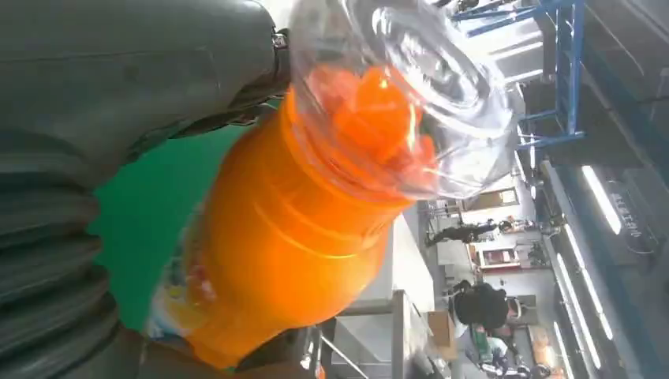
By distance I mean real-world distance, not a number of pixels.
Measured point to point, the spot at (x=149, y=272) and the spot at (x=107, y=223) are 8 cm apart.
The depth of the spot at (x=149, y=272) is 43 cm.
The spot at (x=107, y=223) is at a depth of 39 cm.
